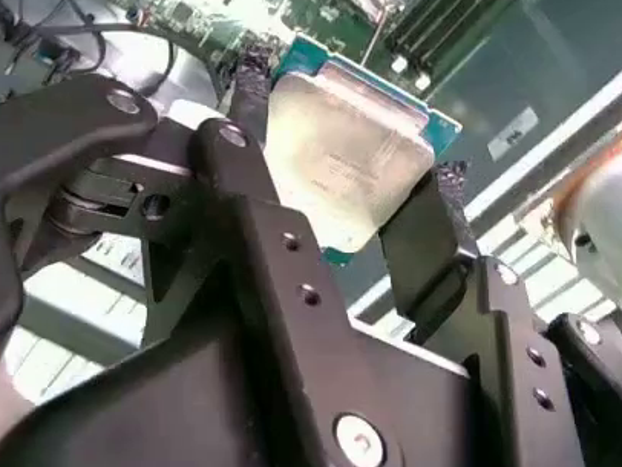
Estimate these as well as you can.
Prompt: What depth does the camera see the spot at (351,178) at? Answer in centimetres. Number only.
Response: 14.8

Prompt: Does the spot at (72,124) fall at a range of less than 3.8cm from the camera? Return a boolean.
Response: false

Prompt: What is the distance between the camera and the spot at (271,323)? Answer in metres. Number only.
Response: 0.072

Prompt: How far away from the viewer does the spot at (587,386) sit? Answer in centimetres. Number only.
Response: 10.7

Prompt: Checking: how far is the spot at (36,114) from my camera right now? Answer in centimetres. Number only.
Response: 8.7

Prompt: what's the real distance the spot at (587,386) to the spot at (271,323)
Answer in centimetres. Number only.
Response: 6.4

